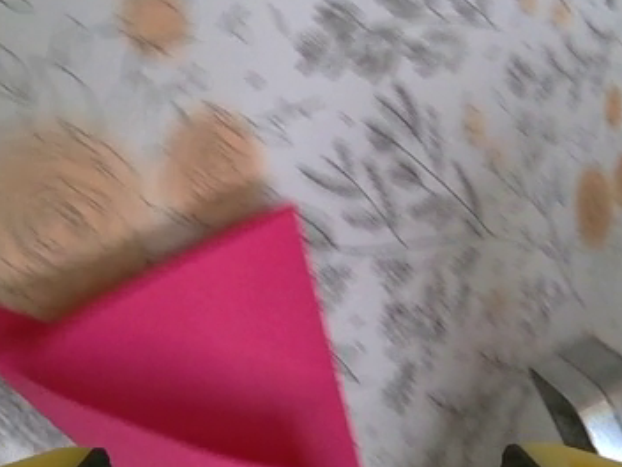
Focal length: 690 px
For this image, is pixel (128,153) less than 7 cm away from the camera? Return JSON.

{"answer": false}

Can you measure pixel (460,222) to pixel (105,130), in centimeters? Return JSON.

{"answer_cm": 14.0}

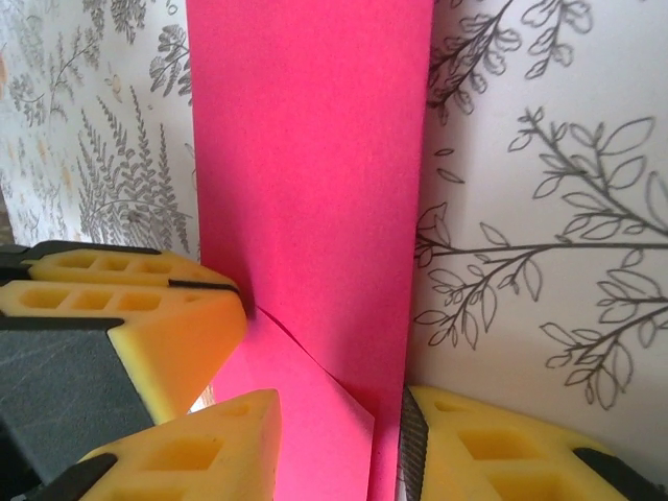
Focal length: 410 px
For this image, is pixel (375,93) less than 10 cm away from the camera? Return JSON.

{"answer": true}

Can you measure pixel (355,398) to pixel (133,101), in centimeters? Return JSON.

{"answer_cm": 14.7}

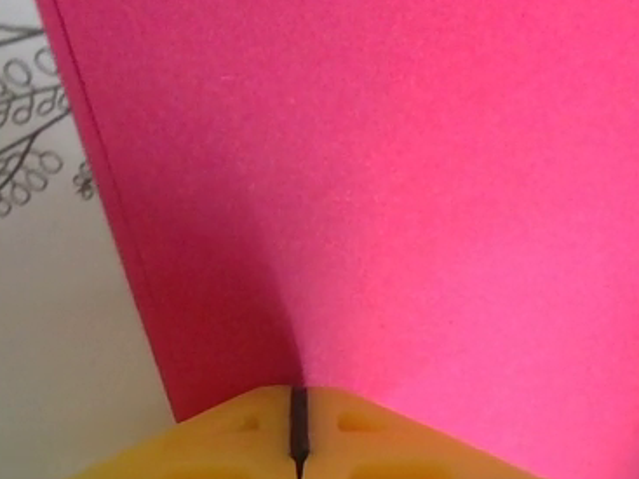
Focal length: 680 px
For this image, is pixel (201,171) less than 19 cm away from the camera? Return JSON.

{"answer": true}

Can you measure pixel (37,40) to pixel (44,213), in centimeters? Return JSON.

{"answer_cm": 1.9}

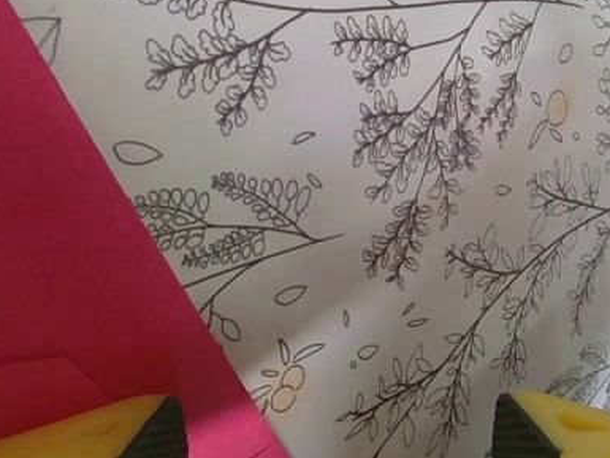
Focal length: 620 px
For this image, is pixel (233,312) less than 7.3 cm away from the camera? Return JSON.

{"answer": false}

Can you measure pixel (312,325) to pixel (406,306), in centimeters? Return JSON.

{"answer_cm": 2.4}

